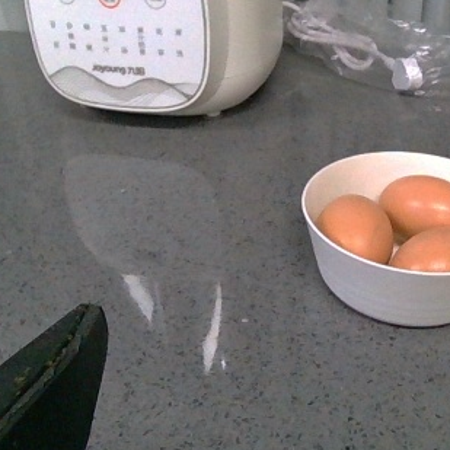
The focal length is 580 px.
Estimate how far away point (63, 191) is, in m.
0.405
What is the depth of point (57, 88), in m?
0.476
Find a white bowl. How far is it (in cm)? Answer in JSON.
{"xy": [396, 296], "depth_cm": 27.2}
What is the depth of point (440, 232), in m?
0.287
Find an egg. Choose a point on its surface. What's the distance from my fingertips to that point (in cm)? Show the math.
Where the fingertips would meet: at (329, 321), depth ≈ 10.0 cm
Egg: at (351, 220), depth ≈ 30.0 cm
Ahead = object depth - fingertip depth = 30.0 - 10.0 = 20.0 cm
Right of the fingertips ≈ 2.7 cm
Down from the fingertips ≈ -0.7 cm
Total distance = √(ahead² + right² + down²) = √(20.0² + 2.7² + (-0.7)²) = 20.2 cm
